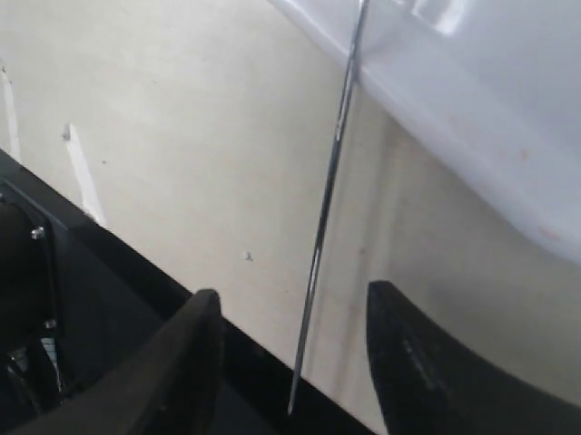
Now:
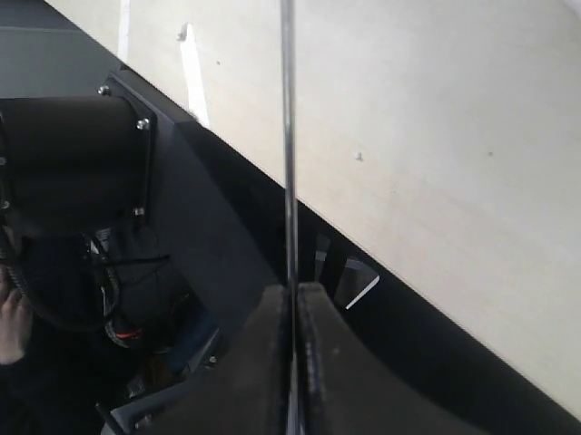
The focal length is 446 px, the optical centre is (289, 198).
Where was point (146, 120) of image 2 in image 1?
[41, 229]
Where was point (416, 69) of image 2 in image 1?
[279, 167]
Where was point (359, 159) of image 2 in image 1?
[248, 259]
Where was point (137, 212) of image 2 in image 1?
[49, 325]
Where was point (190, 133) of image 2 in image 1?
[86, 238]
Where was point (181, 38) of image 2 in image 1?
[65, 138]
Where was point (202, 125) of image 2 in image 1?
[99, 224]
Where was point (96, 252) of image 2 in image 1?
[13, 373]
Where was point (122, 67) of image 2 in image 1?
[18, 168]
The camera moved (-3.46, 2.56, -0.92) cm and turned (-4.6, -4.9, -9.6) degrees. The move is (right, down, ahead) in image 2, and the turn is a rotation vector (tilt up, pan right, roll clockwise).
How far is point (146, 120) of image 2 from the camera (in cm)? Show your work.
Match in image 1: (41, 229)
Lens distortion: small
Corrected for the turn = (41, 229) rotated by (4.6, 4.9, 9.6) degrees = (90, 156)
Disparity in x = 90 - 146 = -56 px
Pixels from centre = 90 - 289 = -199 px
Depth = (focal length * move right - pixels from centre * move ahead) / disparity = (446 * (-3.46) - (-199) * (-0.92)) / (-56) = (-1543.16 - 183.08) / (-56) = -1726.24 / (-56) = 30.8 cm
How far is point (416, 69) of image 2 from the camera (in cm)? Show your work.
Match in image 1: (279, 167)
Lens distortion: small
Corrected for the turn = (279, 167) rotated by (4.6, 4.9, 9.6) degrees = (326, 133)
Disparity in x = 326 - 416 = -90 px
Pixels from centre = 326 - 289 = 37 px
Depth = (focal length * move right - pixels from centre * move ahead) / disparity = (446 * (-3.46) - 37 * (-0.92)) / (-90) = (-1543.16 - (-34.04)) / (-90) = -1509.12 / (-90) = 16.8 cm
